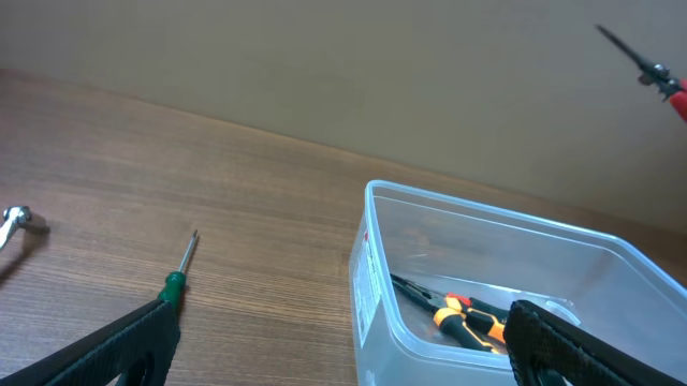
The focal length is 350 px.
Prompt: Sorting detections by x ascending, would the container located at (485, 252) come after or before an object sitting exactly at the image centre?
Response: after

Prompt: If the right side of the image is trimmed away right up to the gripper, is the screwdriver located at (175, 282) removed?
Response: no

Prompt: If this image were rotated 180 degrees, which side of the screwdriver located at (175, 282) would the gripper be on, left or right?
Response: left

